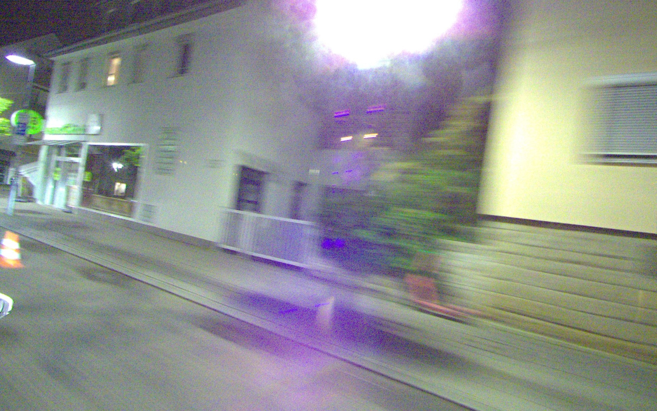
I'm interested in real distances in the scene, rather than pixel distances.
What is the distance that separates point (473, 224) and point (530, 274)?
1372 millimetres

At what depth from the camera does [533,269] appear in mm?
5653

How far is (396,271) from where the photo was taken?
22.4ft

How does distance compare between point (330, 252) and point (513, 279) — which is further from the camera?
point (330, 252)

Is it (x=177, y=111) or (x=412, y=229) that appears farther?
(x=177, y=111)

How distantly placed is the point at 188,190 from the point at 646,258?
10.8 m

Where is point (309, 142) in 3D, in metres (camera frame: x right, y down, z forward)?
(-0.80, -2.72, 13.22)

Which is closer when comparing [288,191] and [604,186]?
[604,186]

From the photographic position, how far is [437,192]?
6.51 m

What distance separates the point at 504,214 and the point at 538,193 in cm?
60

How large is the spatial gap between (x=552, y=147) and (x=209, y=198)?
8608mm

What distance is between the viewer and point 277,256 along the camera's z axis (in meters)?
8.90

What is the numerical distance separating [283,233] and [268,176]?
304 cm

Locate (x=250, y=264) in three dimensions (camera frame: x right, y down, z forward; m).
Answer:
(-1.98, 1.19, 8.47)

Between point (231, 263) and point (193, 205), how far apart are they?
3.14 meters

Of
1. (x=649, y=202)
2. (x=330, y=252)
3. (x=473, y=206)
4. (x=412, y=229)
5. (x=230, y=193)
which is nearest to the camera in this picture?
(x=649, y=202)

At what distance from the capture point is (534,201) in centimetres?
569

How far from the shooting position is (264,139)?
11084mm

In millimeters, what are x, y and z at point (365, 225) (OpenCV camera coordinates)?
(754, 228, 7204)

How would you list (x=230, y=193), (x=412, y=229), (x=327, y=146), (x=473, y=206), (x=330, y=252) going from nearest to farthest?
(x=473, y=206) → (x=412, y=229) → (x=330, y=252) → (x=230, y=193) → (x=327, y=146)

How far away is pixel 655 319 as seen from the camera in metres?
4.83

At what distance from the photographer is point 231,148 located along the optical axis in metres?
9.98

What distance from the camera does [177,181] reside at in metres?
10.9
